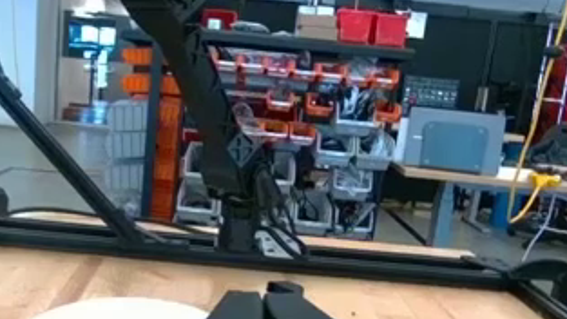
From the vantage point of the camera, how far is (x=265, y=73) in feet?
8.11

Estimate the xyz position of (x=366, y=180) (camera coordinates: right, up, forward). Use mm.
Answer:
(327, -89, 2446)

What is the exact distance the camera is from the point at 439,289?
0.78 meters

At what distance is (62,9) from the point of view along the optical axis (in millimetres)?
4602

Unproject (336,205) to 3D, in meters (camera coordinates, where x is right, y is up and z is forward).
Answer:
(0.209, -0.196, 2.490)

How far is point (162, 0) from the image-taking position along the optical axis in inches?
22.73

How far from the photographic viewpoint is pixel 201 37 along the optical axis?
636mm

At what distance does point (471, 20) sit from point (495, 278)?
4.24 metres

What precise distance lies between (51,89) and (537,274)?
175.96 inches

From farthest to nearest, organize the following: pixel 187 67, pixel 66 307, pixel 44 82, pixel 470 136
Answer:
pixel 44 82 > pixel 470 136 > pixel 187 67 > pixel 66 307

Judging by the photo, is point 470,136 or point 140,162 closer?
point 470,136

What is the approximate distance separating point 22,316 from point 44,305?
3.2 cm

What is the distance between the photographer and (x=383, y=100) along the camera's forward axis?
2521mm

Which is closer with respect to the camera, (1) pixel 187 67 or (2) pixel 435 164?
(1) pixel 187 67

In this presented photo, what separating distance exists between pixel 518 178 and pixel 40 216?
6.628 ft

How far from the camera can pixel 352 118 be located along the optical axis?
2.49 metres

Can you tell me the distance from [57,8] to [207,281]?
4442 millimetres

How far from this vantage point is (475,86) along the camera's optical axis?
467.6 cm

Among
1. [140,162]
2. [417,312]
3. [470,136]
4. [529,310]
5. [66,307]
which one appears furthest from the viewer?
[140,162]

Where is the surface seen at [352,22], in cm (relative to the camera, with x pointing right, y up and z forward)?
(26.8, 55.3, 250.0)

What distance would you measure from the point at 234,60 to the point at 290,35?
0.824 ft

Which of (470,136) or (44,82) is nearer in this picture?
(470,136)

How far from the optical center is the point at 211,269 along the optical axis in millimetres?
743
